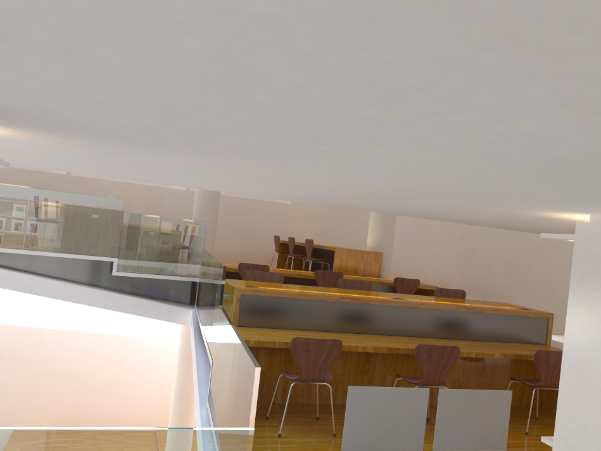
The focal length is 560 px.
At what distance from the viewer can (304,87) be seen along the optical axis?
2.14 ft

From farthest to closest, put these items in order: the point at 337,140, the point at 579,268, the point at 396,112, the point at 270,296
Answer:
the point at 270,296
the point at 579,268
the point at 337,140
the point at 396,112

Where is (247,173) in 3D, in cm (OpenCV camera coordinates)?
(-16, -15, 169)

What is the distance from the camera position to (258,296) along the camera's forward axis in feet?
15.2

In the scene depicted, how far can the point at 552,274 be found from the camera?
24.6 feet

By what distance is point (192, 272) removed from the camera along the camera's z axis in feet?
24.8

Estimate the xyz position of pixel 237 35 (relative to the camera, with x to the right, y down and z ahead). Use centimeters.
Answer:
(-6, -17, 50)

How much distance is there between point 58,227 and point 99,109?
6.56 meters

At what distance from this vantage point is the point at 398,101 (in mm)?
670

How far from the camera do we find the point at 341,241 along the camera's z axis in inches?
478

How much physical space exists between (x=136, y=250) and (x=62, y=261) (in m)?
0.93

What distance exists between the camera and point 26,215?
680 cm

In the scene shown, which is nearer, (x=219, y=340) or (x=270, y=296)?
(x=219, y=340)

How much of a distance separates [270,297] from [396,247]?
7.54m

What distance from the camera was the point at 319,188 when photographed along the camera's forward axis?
1901mm

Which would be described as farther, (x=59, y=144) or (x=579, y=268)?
(x=579, y=268)

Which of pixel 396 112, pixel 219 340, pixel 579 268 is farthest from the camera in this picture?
pixel 219 340

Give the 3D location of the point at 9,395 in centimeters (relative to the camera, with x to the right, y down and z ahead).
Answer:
(-531, 310, 1023)

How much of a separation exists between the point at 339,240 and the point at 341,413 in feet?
25.3

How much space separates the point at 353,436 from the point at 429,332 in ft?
8.14

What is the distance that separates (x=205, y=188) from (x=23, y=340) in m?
9.34

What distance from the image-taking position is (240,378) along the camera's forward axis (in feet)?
9.77

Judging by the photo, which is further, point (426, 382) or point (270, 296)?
point (270, 296)
